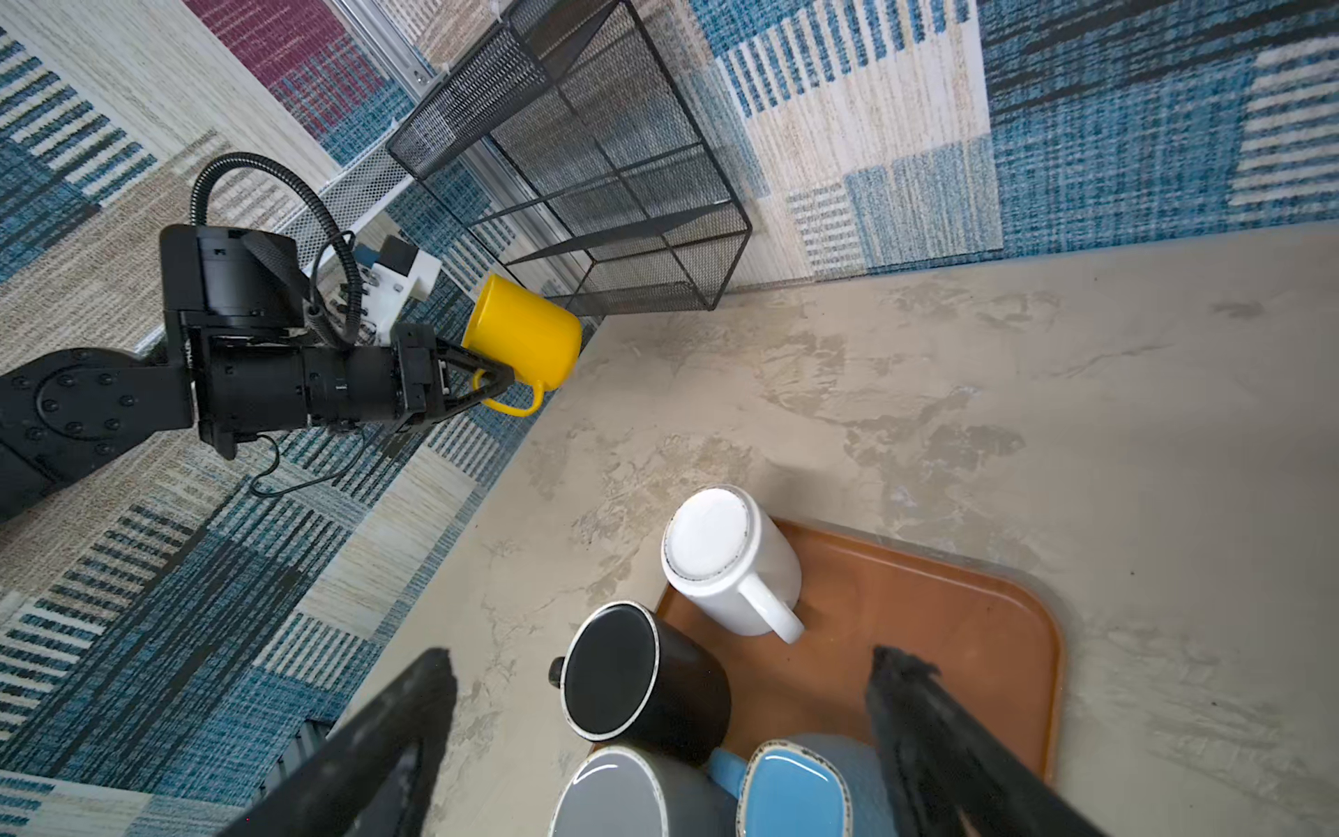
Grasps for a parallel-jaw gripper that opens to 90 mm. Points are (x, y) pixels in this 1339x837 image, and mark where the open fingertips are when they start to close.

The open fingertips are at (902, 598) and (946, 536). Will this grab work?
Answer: Yes

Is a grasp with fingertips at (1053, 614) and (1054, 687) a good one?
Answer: No

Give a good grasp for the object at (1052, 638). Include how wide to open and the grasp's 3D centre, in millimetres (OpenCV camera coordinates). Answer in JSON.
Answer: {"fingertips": [[904, 588], [940, 546]], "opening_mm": 37, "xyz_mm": [180, 100, 325]}

